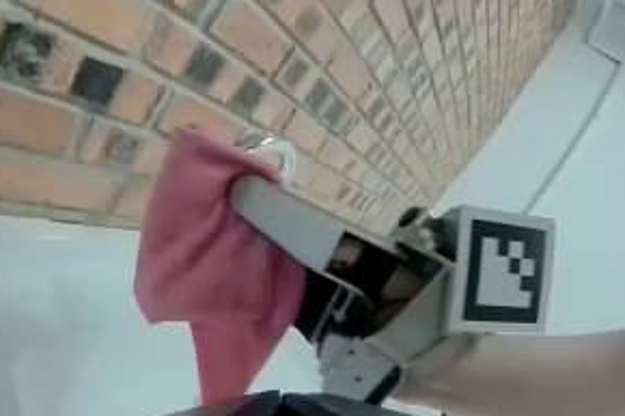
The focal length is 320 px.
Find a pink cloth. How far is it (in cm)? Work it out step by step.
Pixel: (212, 272)
Edge pixels: (140, 245), (301, 303)
Apparent span = sqrt((301 - 140)^2 + (303 - 245)^2) = 171 px
Physical span ≈ 10.9 cm
Depth = focal length * physical span / apparent span = 320 * 10.9 / 171 = 20.4 cm
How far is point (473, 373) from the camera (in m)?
0.182
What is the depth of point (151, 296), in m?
0.199
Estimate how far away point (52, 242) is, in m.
0.325
